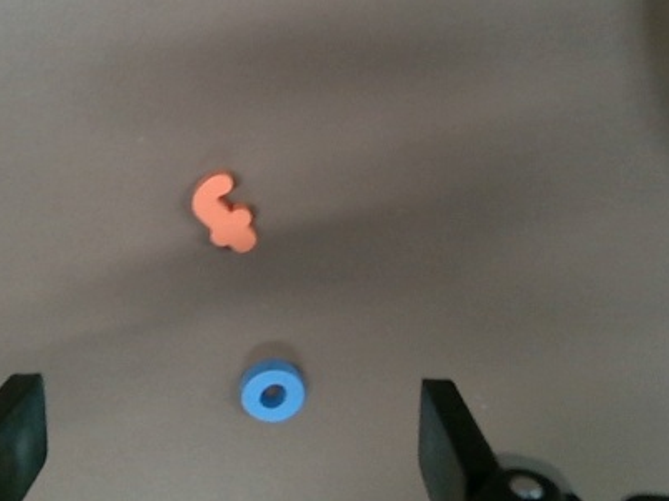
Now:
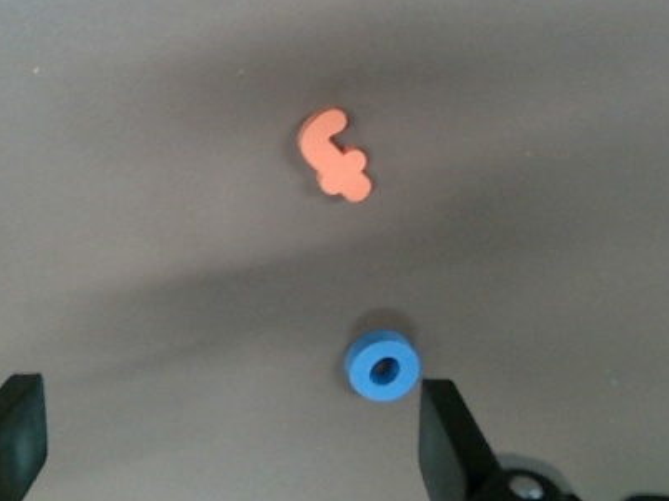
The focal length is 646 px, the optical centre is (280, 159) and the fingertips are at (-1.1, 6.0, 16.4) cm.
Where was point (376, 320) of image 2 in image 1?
[267, 351]
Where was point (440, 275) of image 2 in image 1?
[323, 313]
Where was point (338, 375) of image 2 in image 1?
[232, 397]
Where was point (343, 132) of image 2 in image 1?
[231, 192]
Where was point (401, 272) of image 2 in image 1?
[289, 310]
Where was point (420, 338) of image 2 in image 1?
[307, 367]
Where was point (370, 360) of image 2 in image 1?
[260, 386]
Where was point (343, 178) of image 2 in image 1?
[231, 233]
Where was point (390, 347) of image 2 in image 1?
[278, 376]
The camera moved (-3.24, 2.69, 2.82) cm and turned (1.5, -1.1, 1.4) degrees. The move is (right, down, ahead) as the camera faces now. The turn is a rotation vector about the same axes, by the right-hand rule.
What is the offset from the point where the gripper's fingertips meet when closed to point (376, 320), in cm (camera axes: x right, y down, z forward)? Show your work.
Match in image 1: (267, 351)
Lens distortion: small
Corrected for the turn = (267, 351) rotated by (-1.5, 1.1, -1.4) degrees = (284, 370)
Shift in x = 284 - 376 = -92 px
Pixels from centre = 284 - 280 = 4 px
Depth = (focal length · move right - pixels from centre · move ahead) / shift = (646 · (-3.24) - 4 · 2.82) / (-92) = (-2093.04 - 11.28) / (-92) = -2104.32 / (-92) = 22.9 cm
Right of the camera = (x - centre x) · depth / focal length = (376 - 280) · 22.9 / 646 = 3.4 cm
Down from the camera = (y - centre y) · depth / focal length = (320 - 159) · 22.9 / 646 = 5.7 cm
From the fingertips = (right, down, depth) - fingertips = (3.4, 5.7, 22.9) - (-1.1, 6.0, 16.4) = (4.5, -0.3, 6.5) cm
Between the fingers? no
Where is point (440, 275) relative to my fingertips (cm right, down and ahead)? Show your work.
Match in image 1: (323, 313)
Lens distortion: small
Corrected for the turn = (323, 313) rotated by (-1.5, 1.1, -1.4) degrees = (340, 330)
Shift in x = 340 - 440 = -100 px
Pixels from centre = 340 - 280 = 60 px
Depth = (focal length · move right - pixels from centre · move ahead) / shift = (646 · (-3.24) - 60 · 2.82) / (-100) = (-2093.04 - 169.2) / (-100) = -2262.24 / (-100) = 22.6 cm
Right of the camera = (x - centre x) · depth / focal length = (440 - 280) · 22.6 / 646 = 5.6 cm
Down from the camera = (y - centre y) · depth / focal length = (275 - 159) · 22.6 / 646 = 4.1 cm
From the fingertips = (right, down, depth) - fingertips = (5.6, 4.1, 22.6) - (-1.1, 6.0, 16.4) = (6.7, -1.9, 6.2) cm
Between the fingers? no
